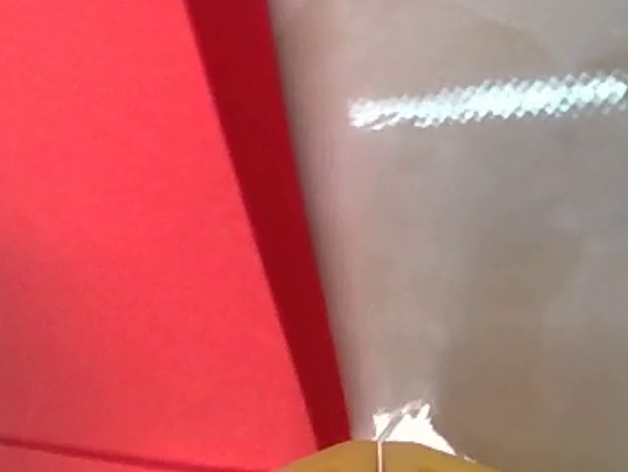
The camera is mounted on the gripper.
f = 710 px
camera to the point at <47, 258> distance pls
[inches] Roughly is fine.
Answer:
5
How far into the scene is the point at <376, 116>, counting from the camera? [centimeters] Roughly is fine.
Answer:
9
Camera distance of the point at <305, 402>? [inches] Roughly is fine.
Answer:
4
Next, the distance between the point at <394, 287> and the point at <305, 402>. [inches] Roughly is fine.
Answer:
1
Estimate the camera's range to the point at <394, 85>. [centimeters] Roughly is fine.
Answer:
9
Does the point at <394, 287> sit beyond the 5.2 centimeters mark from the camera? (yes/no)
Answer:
yes
